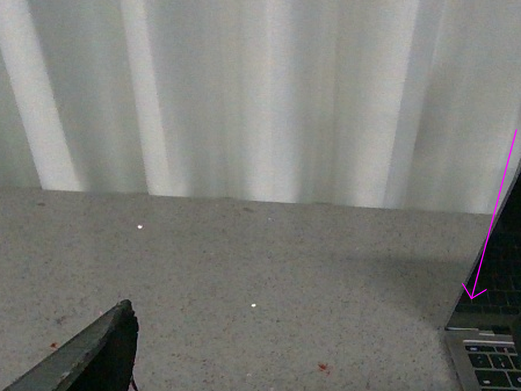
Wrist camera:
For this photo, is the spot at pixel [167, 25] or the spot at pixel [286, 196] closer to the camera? the spot at pixel [167, 25]
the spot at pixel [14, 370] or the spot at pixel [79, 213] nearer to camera the spot at pixel [14, 370]
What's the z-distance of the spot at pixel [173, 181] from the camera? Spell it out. sixty-four centimetres
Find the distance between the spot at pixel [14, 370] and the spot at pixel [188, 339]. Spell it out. fifteen centimetres
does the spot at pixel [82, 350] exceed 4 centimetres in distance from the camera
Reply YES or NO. YES
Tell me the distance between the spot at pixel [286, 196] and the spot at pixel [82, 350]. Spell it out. fifty-seven centimetres
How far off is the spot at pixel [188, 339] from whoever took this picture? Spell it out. forty-two centimetres
